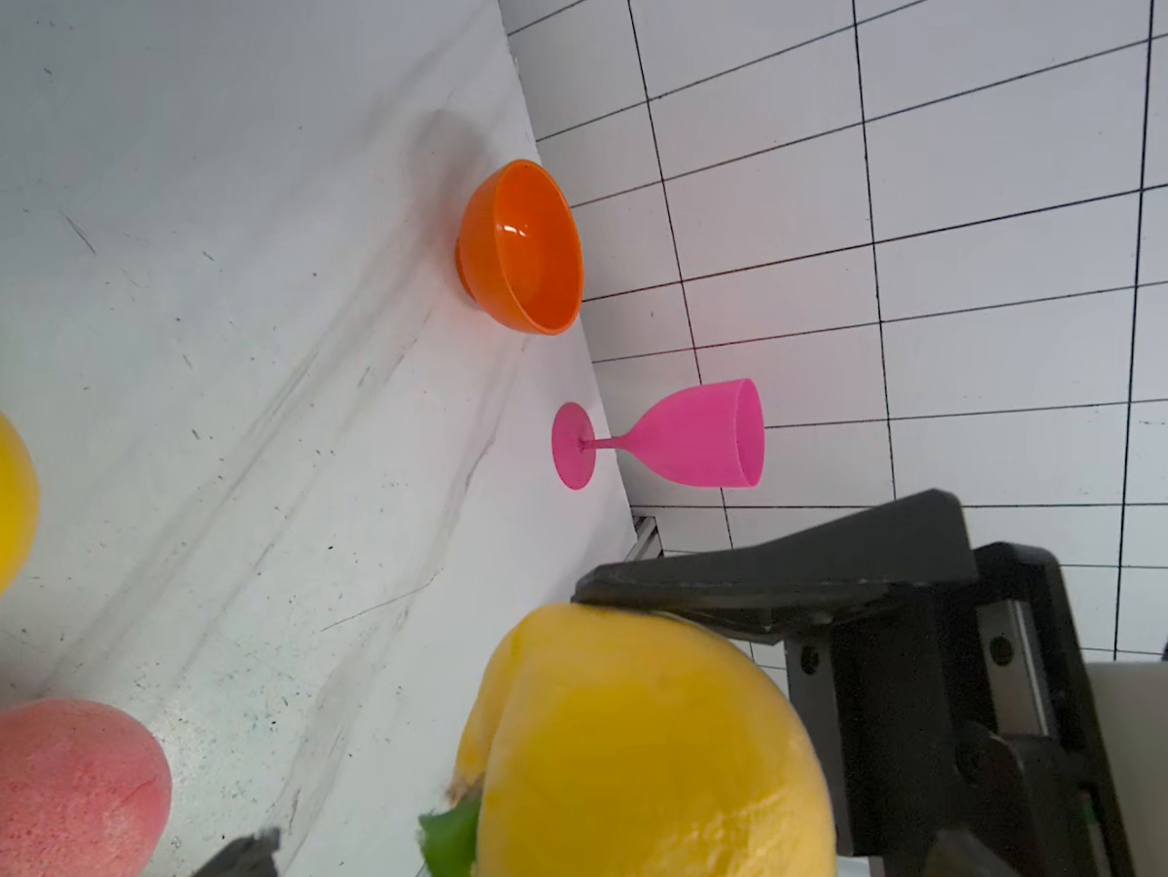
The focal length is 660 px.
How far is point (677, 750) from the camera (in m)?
0.101
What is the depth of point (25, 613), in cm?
25.0
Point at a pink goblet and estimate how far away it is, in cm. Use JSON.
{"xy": [693, 433], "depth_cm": 50.4}
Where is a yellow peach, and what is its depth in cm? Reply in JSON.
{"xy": [643, 834], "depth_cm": 9.5}
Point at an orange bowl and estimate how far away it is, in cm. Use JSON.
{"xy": [521, 245], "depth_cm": 49.4}
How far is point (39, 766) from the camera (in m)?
0.205
